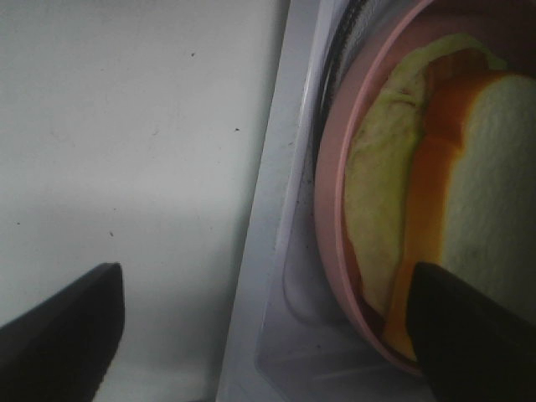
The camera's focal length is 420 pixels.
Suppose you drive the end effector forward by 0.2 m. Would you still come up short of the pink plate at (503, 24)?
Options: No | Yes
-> No
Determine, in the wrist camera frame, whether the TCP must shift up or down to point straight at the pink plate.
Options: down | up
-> up
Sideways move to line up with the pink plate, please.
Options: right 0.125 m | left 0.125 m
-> right 0.125 m
